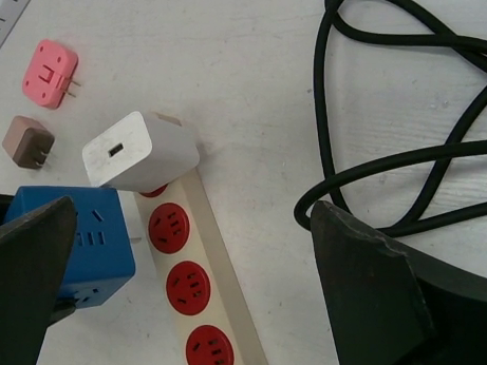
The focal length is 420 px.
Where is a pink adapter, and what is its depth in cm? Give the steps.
Pixel: (48, 76)
Edge pixels: (40, 104), (65, 47)
Apparent size = sqrt((65 - 40)^2 + (104 - 47)^2) = 62 px
True size ≈ 6.4 cm
Distance from the camera = focal length * true size / apparent size = 420 * 6.4 / 62 = 43.4 cm
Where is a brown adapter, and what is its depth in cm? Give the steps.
Pixel: (26, 142)
Edge pixels: (17, 164), (37, 121)
Apparent size = sqrt((37 - 17)^2 + (164 - 121)^2) = 47 px
True size ≈ 5.0 cm
Distance from the camera = focal length * true size / apparent size = 420 * 5.0 / 47 = 44.7 cm
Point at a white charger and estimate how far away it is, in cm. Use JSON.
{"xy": [144, 152], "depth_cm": 24.7}
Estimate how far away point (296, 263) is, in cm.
27.8
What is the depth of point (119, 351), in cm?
35.0
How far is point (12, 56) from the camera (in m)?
0.493
